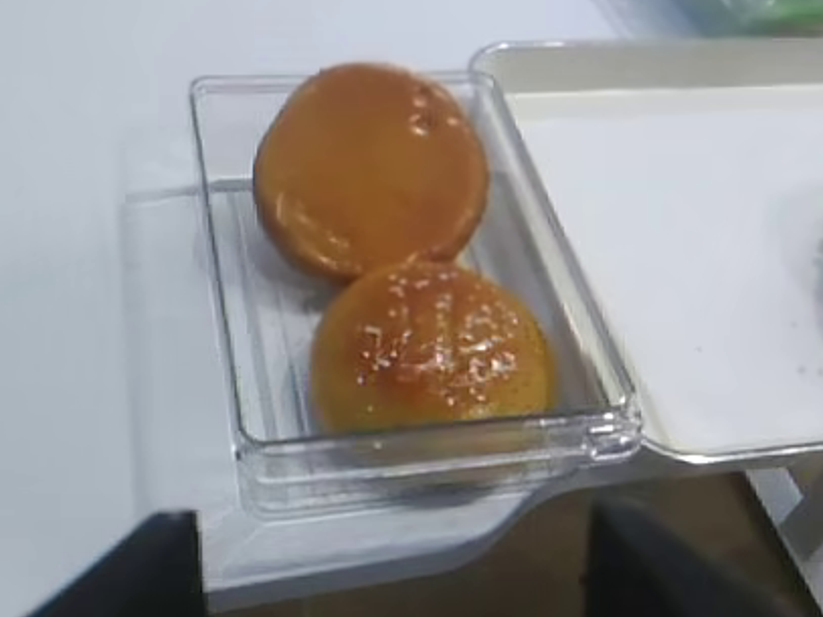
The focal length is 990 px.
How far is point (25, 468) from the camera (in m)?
0.343
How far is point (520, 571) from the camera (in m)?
1.293
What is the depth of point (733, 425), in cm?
38.8
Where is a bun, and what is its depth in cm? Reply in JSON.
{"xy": [373, 162], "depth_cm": 39.3}
